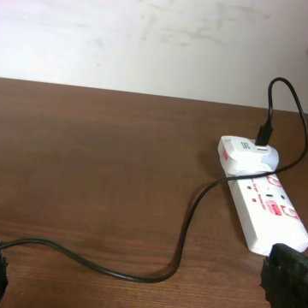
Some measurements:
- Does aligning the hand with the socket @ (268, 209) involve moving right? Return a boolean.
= true
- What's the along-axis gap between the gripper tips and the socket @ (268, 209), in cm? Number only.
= 19.0
